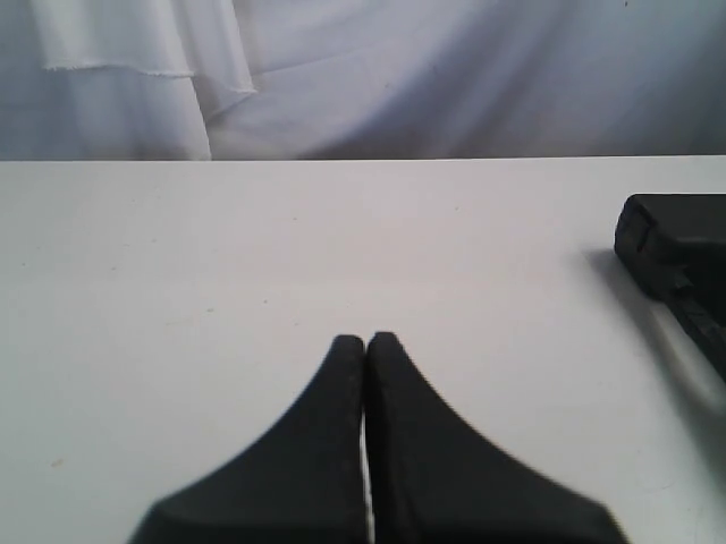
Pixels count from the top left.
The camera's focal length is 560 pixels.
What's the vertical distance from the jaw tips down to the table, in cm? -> The drop is 17.7 centimeters.
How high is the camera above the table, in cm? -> It's 26.7 centimeters up.
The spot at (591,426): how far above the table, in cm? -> Its height is 0.0 centimeters.
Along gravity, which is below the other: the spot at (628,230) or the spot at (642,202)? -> It's the spot at (628,230).
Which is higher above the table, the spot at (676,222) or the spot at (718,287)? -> The spot at (676,222) is higher.
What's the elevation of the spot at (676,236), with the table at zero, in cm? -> Its height is 5.6 centimeters.
